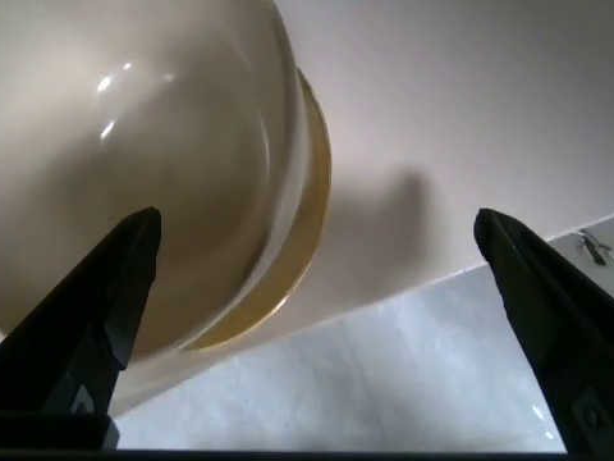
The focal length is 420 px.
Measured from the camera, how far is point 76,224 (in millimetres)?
165

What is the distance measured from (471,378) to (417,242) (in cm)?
45.0

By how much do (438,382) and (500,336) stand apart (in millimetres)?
103

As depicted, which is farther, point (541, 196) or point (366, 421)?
point (366, 421)

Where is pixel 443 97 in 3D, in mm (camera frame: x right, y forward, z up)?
(63, 199, 62)

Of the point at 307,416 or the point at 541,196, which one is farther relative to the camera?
the point at 307,416

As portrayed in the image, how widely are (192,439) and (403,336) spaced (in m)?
0.384

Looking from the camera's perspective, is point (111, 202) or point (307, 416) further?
point (307, 416)

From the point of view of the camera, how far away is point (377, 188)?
20.1 cm

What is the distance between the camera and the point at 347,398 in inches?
24.08

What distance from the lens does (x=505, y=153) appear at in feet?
0.619

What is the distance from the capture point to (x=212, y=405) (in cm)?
66.9

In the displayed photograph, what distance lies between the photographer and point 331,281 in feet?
0.666

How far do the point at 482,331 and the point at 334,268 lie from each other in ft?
1.441

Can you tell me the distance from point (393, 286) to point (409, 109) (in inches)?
3.31

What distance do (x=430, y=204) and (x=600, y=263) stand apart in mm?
228

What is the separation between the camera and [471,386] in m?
0.566

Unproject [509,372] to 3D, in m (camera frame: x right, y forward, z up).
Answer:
(0.262, 0.554, -0.183)

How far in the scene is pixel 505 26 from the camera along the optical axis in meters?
0.194

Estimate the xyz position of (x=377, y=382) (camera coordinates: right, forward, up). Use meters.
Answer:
(0.100, 0.601, -0.215)

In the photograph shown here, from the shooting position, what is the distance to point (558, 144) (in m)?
0.183
